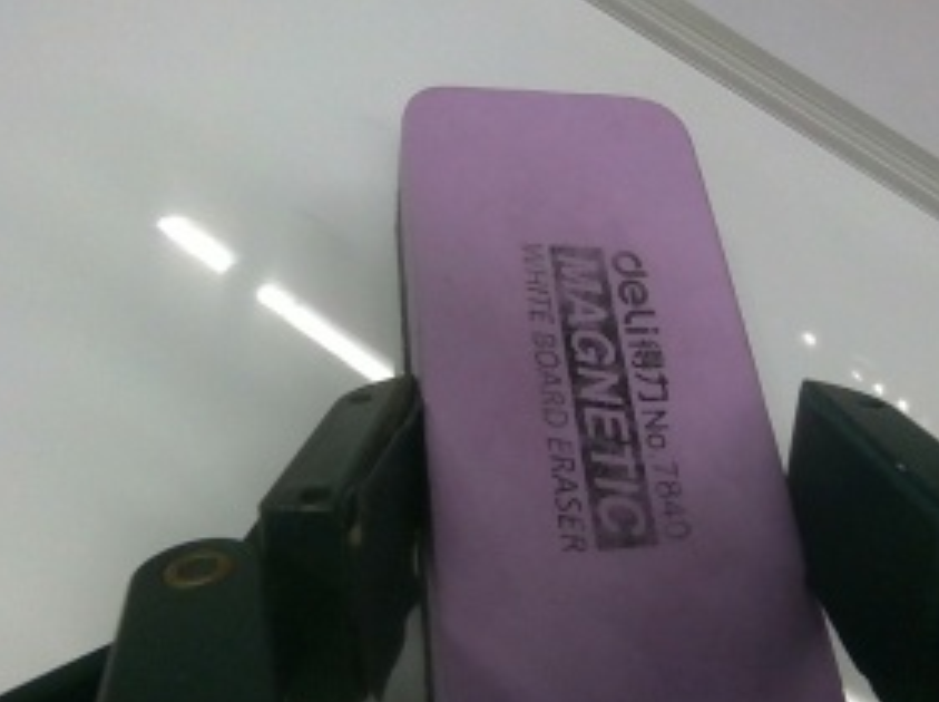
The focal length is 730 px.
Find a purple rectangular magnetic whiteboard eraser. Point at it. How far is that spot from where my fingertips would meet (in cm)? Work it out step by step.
Where the fingertips would meet: pixel (591, 439), depth ≈ 11.2 cm
Purple rectangular magnetic whiteboard eraser: pixel (636, 680), depth ≈ 7.9 cm
Ahead = object depth - fingertip depth = 7.9 - 11.2 = -3.3 cm
Right of the fingertips ≈ 0.2 cm
Down from the fingertips ≈ 2.4 cm
Distance = √(ahead² + right² + down²) = √((-3.3)² + 0.2² + 2.4²) = 4.1 cm
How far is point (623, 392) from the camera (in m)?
0.092
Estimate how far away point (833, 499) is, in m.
0.083
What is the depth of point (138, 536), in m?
0.107
